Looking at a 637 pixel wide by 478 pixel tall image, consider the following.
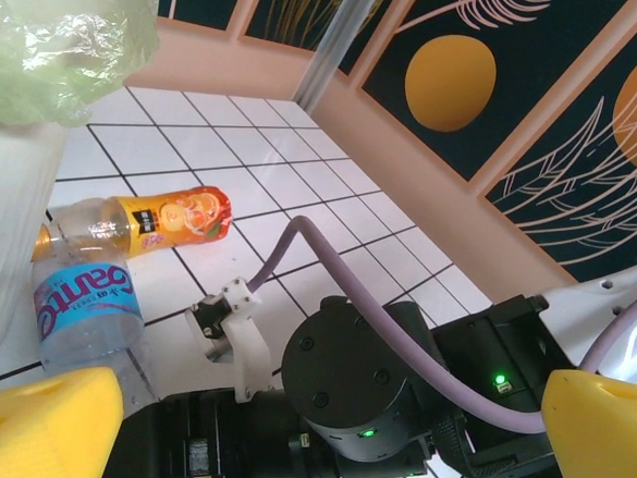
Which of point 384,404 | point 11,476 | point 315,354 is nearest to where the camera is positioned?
point 11,476

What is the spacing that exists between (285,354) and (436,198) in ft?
2.383

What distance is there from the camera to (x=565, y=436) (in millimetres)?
86

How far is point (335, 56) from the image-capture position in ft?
3.041

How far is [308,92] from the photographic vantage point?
0.977 metres

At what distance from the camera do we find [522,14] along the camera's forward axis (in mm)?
710

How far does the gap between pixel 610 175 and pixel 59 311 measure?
2.526 feet

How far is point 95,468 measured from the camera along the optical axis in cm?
8.7

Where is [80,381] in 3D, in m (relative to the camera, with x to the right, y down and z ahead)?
(-0.046, 0.028, 0.084)

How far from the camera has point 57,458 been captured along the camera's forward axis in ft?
0.248

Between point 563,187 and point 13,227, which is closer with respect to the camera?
point 13,227

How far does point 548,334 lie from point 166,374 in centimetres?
30.3

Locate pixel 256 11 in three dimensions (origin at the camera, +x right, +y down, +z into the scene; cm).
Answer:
(-10.8, -39.6, 74.1)

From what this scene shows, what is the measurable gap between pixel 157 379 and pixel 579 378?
13.94 inches

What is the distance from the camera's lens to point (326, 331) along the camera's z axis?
0.646 ft

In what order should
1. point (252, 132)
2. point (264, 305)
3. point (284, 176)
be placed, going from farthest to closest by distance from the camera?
point (252, 132) → point (284, 176) → point (264, 305)

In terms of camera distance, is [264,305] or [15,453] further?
[264,305]

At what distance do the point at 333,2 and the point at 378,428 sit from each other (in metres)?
0.872

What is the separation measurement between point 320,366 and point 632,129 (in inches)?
27.84

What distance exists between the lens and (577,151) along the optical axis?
2.302ft

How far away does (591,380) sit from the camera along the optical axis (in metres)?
0.082

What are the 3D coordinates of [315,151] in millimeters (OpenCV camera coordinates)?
(-6, -169, 836)

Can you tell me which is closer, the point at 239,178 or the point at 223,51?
the point at 239,178
